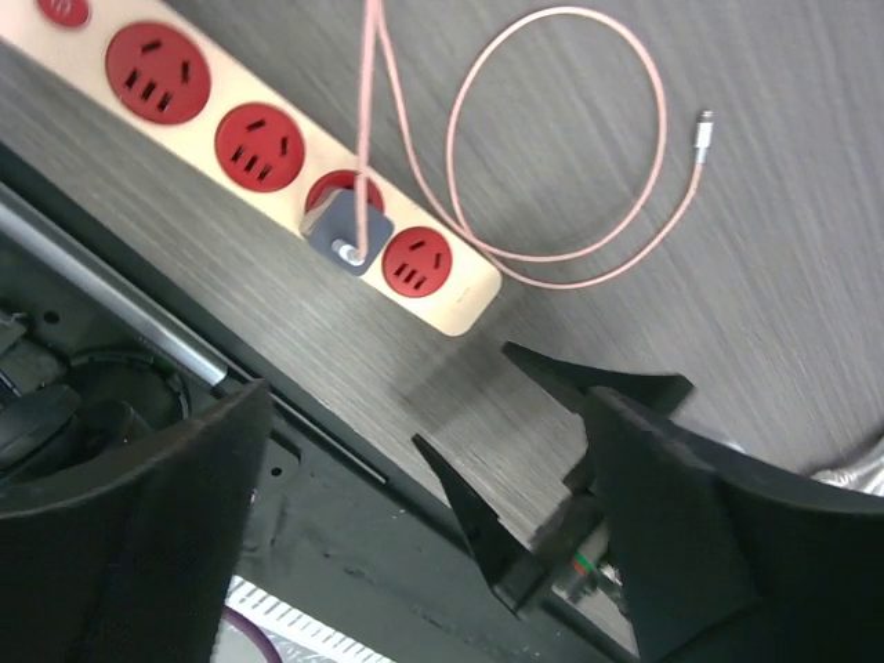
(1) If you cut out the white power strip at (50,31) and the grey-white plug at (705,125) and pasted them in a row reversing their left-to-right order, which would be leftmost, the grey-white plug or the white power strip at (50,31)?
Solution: the grey-white plug
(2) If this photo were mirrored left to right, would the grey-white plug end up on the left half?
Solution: yes
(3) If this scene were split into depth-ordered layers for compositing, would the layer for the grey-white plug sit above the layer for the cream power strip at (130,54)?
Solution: no
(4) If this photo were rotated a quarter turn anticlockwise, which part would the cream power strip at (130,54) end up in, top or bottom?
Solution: bottom
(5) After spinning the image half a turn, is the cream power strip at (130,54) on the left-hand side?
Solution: no
